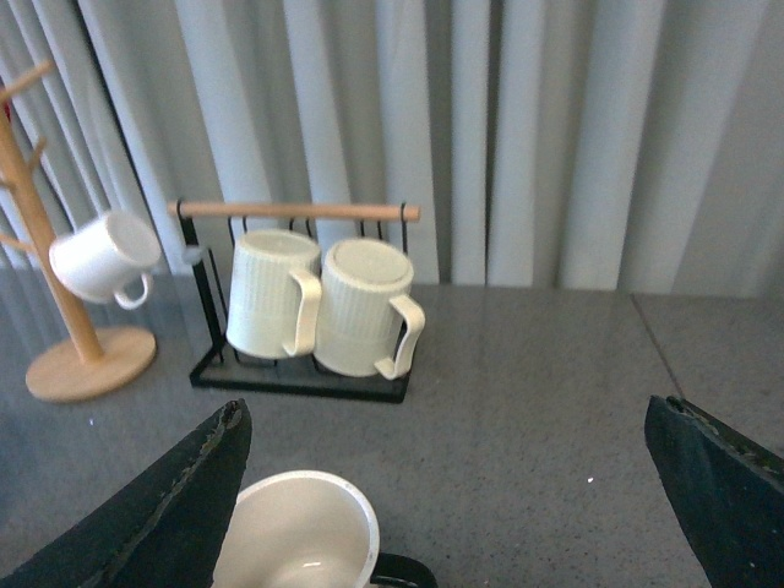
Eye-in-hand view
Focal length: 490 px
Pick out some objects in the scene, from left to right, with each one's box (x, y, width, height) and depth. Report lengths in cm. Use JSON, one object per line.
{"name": "wooden mug tree", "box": [0, 61, 156, 341], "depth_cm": 54.1}
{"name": "gray curtain", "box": [0, 0, 784, 295], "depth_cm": 56.7}
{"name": "white mug", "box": [49, 211, 111, 99], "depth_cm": 45.8}
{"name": "black dish rack", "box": [169, 200, 251, 203], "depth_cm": 53.6}
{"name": "white mug", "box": [213, 470, 223, 118], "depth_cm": 31.9}
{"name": "white mug", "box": [227, 229, 95, 130], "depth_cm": 41.9}
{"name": "white mug", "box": [314, 239, 111, 141], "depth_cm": 40.1}

